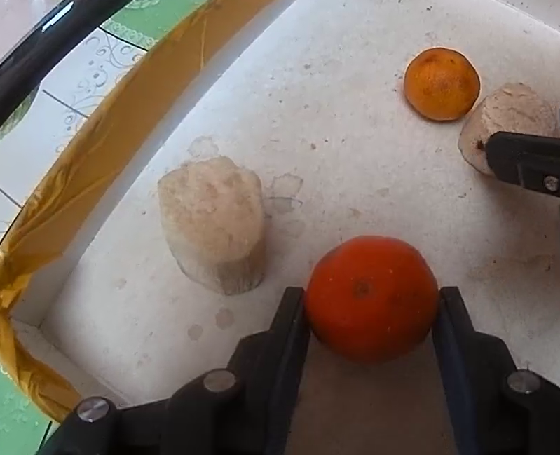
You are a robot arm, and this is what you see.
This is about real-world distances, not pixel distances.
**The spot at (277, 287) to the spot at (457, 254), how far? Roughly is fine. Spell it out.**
Seven centimetres

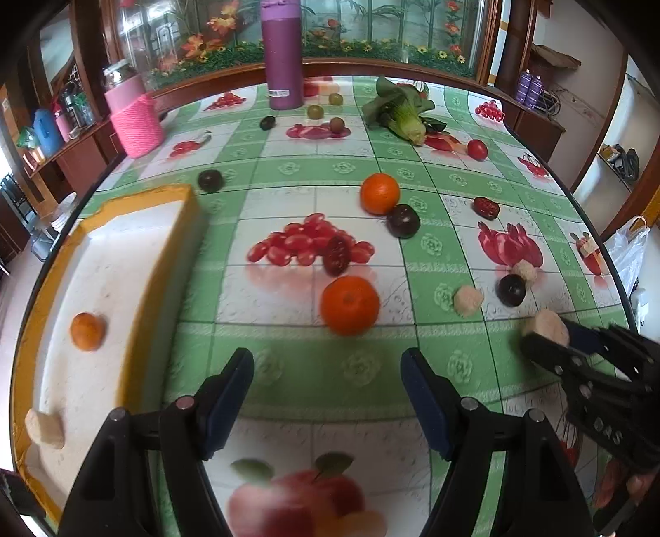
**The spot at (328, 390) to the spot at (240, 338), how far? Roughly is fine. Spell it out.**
Six centimetres

